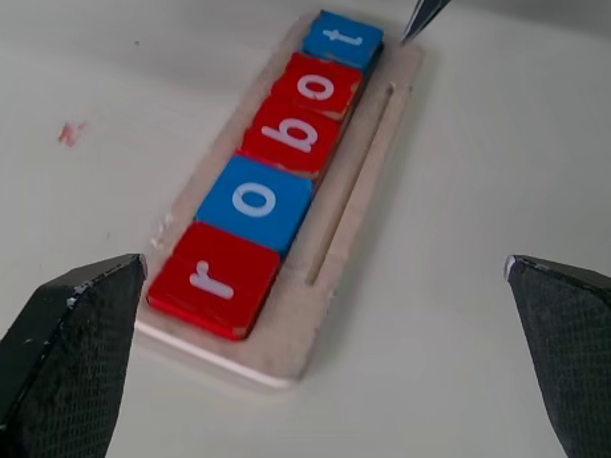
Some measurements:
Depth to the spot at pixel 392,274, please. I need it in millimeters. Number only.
176
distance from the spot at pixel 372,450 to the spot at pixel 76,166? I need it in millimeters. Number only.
134
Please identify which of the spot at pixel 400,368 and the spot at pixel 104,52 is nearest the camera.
spot at pixel 400,368
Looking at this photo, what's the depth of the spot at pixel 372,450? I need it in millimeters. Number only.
143
